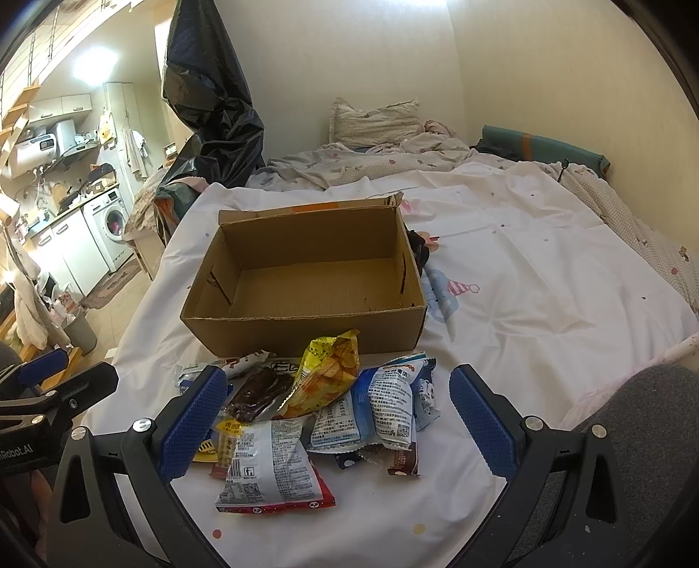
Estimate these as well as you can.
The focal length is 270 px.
### Is point (270, 245) set back farther from the camera than point (117, 201)?
No.

### From the camera's point of view, is point (239, 198) or point (402, 182) farther away?
Point (402, 182).

### Compare point (268, 361) with point (200, 154): which one is closer to the camera?
Point (268, 361).

